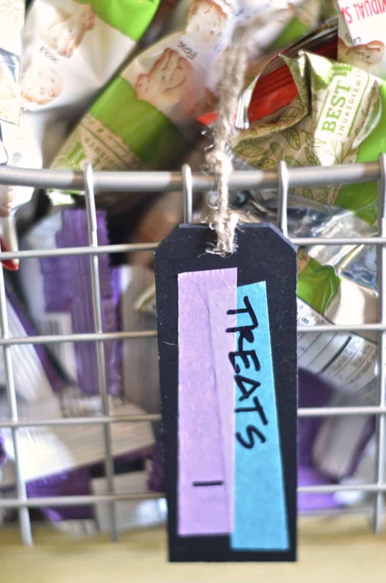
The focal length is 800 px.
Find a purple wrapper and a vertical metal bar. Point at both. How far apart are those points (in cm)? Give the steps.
Purple wrapper: pixel (80, 300), depth ≈ 32.7 cm
Vertical metal bar: pixel (101, 345), depth ≈ 29.9 cm
Gap across the image ≈ 2.0 cm
Depth gap = 32.7 - 29.9 = 2.8 cm
Straight-line distance = √(gap across the image² + depth gap²) = √(2.0² + 2.8²) = 3.4 cm
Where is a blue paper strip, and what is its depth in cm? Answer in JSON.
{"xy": [257, 431], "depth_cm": 29.2}
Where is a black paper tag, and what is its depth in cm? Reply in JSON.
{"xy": [230, 394], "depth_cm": 28.9}
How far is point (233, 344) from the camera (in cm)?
28.2
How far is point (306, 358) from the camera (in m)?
0.32
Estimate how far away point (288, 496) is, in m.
0.30
